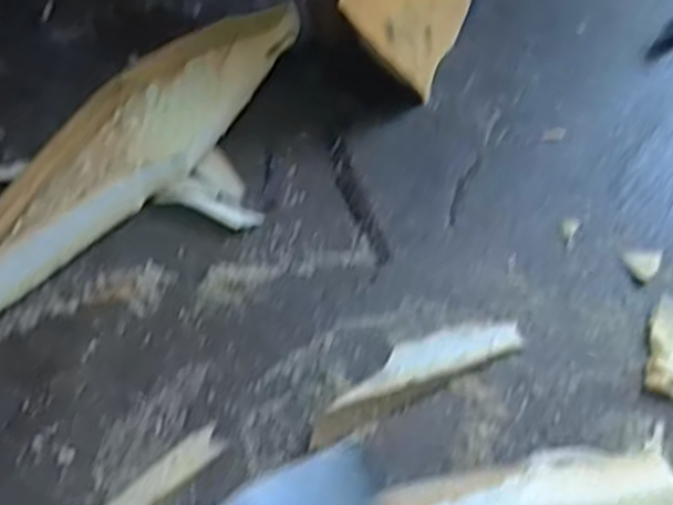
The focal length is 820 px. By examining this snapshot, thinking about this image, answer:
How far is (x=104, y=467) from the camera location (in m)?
0.608

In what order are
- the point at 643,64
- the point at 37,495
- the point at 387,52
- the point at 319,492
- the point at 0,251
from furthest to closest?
the point at 643,64, the point at 387,52, the point at 0,251, the point at 37,495, the point at 319,492

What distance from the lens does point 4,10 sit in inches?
31.97

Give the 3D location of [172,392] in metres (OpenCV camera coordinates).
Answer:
(-0.127, 0.108, 0.640)

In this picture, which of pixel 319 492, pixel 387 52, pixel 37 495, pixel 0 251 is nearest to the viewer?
pixel 319 492

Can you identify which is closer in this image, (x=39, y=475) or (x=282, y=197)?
(x=39, y=475)

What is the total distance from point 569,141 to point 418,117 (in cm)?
15.0

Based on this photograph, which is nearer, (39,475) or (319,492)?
(319,492)

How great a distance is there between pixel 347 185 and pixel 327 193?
0.069 feet

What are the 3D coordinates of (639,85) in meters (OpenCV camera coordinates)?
(0.315, -0.174, 0.839)

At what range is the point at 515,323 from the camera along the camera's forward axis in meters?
0.684

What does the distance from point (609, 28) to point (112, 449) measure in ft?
2.174

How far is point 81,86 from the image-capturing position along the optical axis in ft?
2.608

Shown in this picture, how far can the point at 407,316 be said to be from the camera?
0.682 metres

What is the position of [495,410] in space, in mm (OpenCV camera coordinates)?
(124, 123, 647)

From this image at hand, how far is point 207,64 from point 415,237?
0.254 metres

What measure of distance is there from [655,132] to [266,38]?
39.8 centimetres

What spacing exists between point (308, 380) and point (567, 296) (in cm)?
23.5

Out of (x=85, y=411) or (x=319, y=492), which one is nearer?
(x=319, y=492)

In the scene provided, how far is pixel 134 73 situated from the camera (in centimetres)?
75.9

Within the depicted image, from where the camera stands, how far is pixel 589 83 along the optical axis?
83.8 cm

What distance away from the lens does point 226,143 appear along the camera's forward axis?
0.757 metres

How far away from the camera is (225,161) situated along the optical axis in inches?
29.57
